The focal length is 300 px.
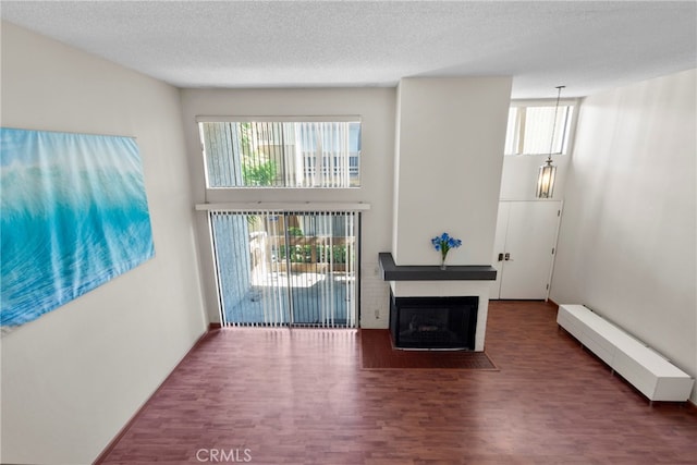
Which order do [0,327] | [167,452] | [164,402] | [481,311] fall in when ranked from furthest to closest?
1. [481,311]
2. [164,402]
3. [167,452]
4. [0,327]

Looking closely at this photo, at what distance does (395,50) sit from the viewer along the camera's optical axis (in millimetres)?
2461

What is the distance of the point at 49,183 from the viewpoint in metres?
2.16

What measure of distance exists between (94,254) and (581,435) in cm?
469

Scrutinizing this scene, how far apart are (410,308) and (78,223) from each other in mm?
3615

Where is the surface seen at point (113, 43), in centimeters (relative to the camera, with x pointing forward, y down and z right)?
(230, -145, -180)

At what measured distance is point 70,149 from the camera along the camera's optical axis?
7.63 ft

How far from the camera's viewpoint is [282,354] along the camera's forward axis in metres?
4.07

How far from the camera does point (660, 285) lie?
11.2 feet

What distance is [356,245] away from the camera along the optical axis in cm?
440

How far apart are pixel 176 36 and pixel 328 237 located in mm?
2839

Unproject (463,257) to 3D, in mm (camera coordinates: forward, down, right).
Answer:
(3887, 325, 1490)

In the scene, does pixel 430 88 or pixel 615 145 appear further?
pixel 615 145

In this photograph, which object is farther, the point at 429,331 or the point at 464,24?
the point at 429,331

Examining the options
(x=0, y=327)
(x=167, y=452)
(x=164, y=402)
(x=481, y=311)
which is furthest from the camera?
(x=481, y=311)

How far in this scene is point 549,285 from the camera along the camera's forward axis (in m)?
5.36

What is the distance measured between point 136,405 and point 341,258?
285cm

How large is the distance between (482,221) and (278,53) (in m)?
2.95

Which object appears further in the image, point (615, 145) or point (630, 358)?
point (615, 145)

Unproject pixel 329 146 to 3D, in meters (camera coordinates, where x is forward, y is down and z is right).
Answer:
(4.20, -1.21, -0.27)

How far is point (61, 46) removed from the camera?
7.57 feet

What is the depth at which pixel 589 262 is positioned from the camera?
4477mm

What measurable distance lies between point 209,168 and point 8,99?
7.74ft
